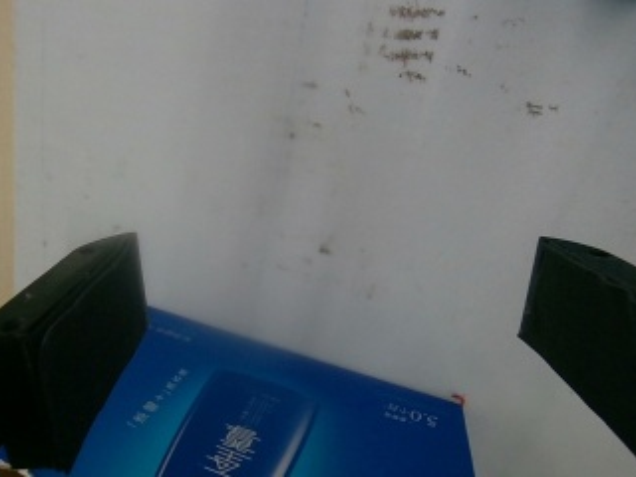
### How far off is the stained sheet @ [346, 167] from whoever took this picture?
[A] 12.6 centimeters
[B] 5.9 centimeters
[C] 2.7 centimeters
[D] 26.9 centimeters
[D]

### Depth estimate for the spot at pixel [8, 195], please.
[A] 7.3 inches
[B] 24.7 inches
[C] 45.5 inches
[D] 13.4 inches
[D]

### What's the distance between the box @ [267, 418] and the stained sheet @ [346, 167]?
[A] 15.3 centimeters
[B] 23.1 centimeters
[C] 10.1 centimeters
[A]

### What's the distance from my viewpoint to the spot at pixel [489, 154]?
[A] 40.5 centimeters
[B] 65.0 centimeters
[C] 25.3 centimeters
[C]

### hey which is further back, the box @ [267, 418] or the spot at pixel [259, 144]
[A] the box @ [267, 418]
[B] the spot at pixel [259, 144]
[B]

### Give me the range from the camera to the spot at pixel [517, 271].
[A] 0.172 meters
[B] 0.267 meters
[B]

